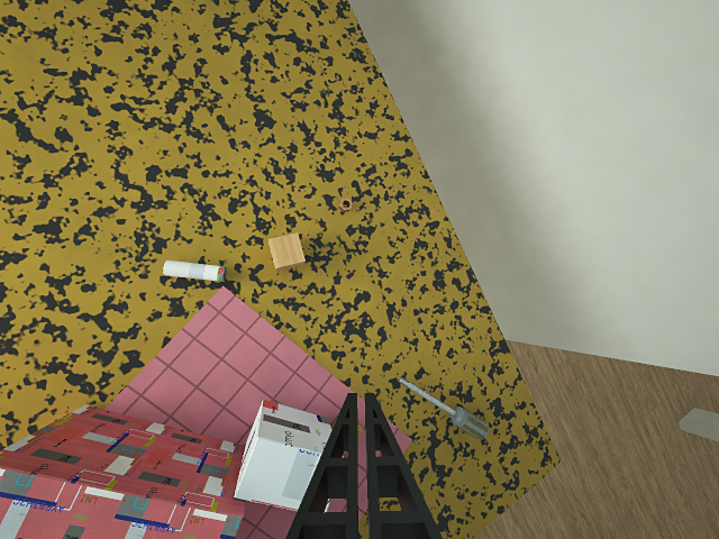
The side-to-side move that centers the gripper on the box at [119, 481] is fifteen centimetres to the left.
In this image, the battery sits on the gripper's left.
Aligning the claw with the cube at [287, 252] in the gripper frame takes seven centimetres to the left and one centimetre up.
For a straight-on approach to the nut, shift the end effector one centimetre to the left and five centimetres up.
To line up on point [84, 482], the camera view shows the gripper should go down.
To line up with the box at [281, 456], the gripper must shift left.
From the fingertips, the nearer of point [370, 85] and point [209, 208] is point [209, 208].
